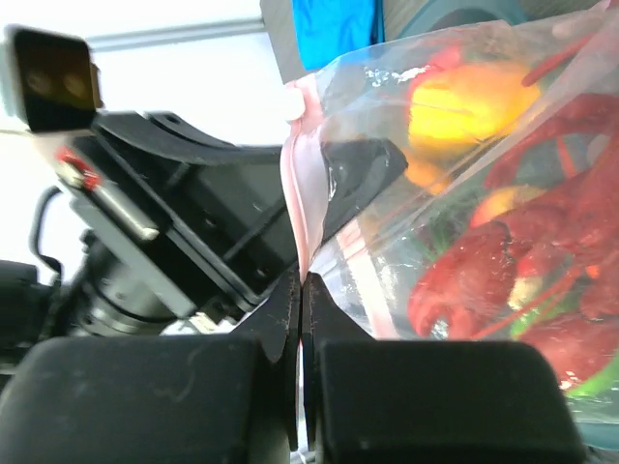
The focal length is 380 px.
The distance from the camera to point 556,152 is 21.2 centimeters.
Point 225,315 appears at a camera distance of 14.5 centimeters.
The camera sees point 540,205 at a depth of 21.5 centimeters.
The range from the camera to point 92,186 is 14.4 centimeters.
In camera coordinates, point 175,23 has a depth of 81.9 centimeters.
